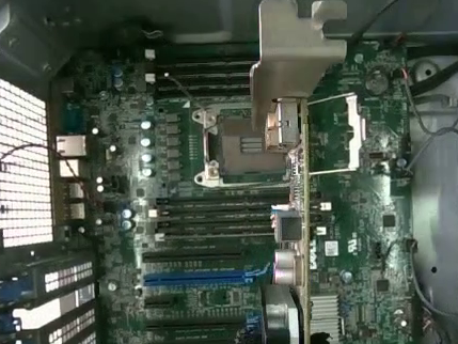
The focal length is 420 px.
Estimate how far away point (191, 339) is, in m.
0.38
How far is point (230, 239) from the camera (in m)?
0.38
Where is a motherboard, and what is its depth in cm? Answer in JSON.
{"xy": [187, 193], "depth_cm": 37.4}
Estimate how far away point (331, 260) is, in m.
0.38
